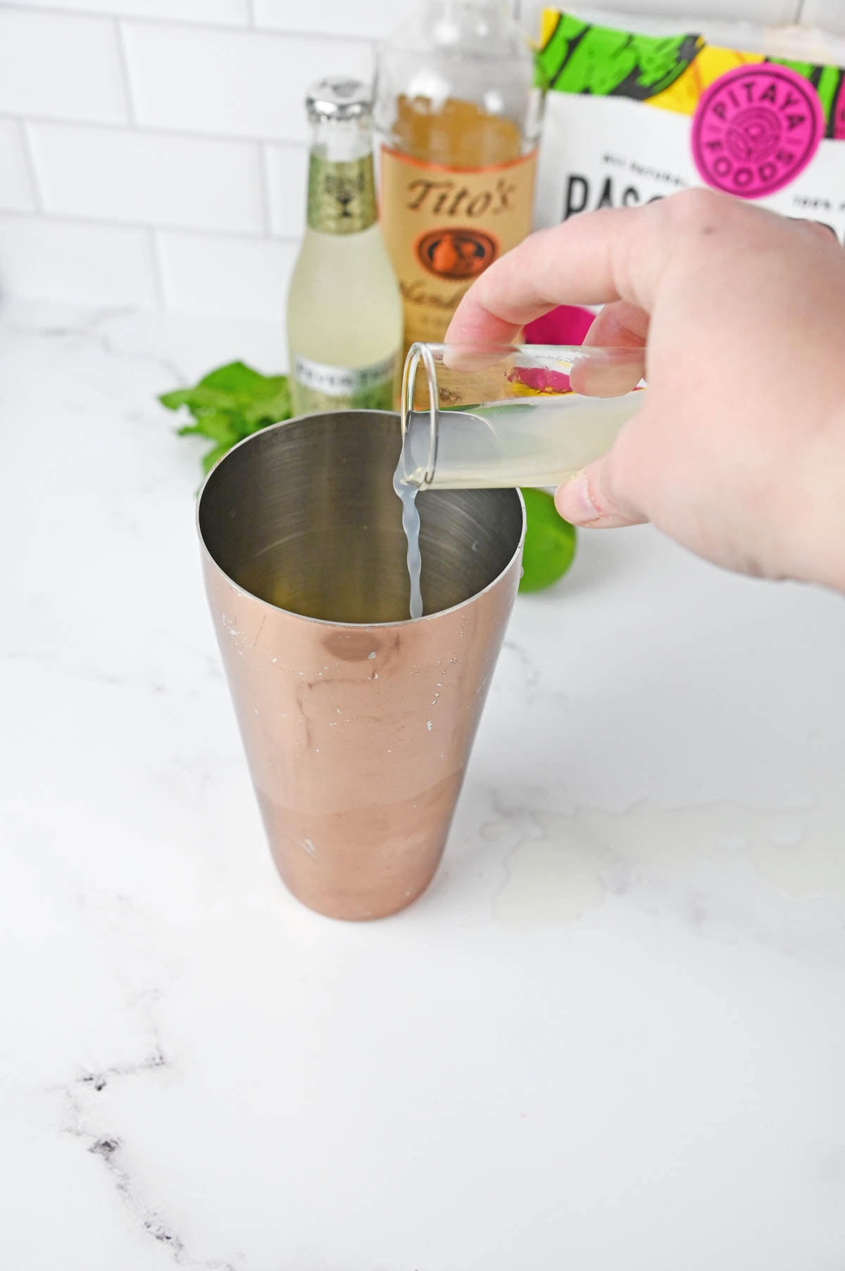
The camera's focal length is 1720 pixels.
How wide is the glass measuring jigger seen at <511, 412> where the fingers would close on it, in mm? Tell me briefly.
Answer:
The breadth of the glass measuring jigger seen at <511, 412> is about 39 mm.
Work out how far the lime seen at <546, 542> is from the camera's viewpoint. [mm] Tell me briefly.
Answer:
Seen from the camera, the lime seen at <546, 542> lies at a depth of 662 mm.
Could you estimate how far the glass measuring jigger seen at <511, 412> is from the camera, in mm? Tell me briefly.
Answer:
Along the camera's viewing axis, the glass measuring jigger seen at <511, 412> is 493 mm out.
